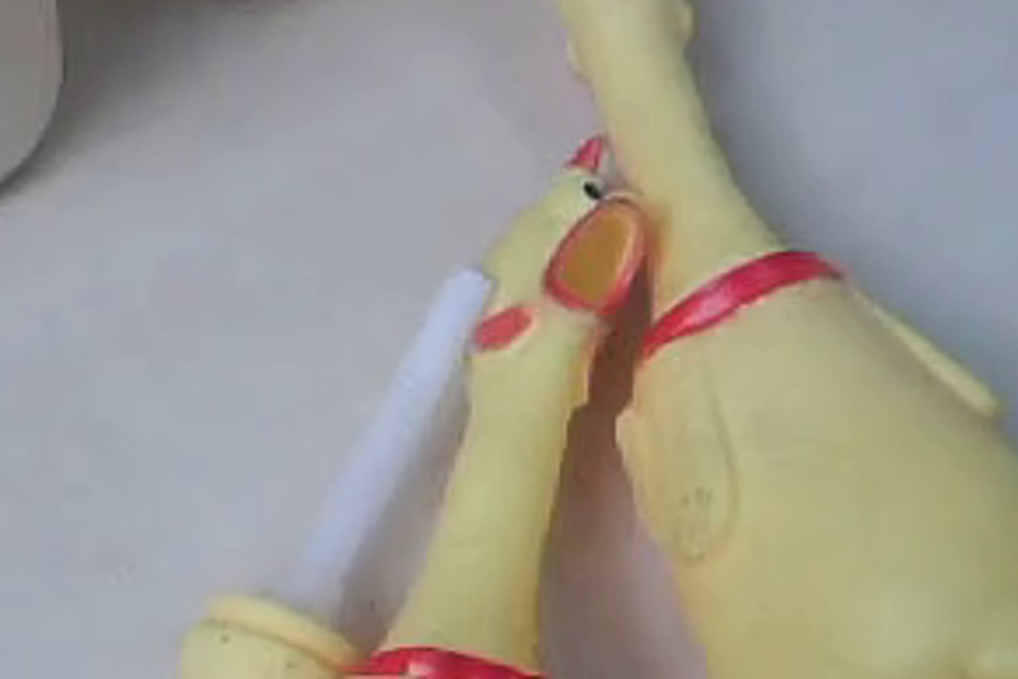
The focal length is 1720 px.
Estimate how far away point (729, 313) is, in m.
0.393
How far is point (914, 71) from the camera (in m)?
0.495
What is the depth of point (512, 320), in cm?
40.0
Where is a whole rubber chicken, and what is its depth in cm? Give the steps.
Location: (897, 593)
Edges: (678, 564), (1011, 448)
Apparent span = sqrt((1011 - 678)^2 + (564 - 448)^2) = 353 px
True span ≈ 7.4 cm
Depth = focal length * true span / apparent span = 1720 * 7.4 / 353 = 36.1 cm
